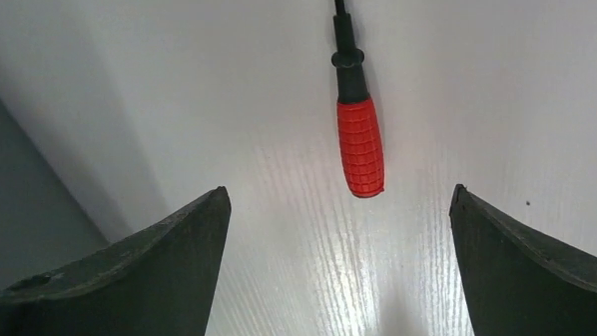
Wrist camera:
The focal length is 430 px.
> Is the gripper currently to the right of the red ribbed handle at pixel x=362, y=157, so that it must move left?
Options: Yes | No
No
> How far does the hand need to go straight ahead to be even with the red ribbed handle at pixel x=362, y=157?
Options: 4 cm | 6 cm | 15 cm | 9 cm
6 cm
